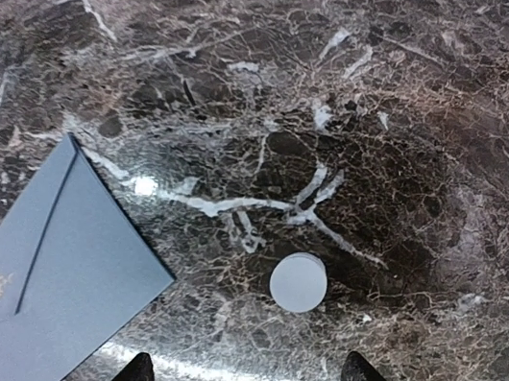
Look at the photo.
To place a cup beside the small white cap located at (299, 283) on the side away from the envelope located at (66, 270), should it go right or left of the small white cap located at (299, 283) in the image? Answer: right
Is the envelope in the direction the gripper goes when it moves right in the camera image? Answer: no
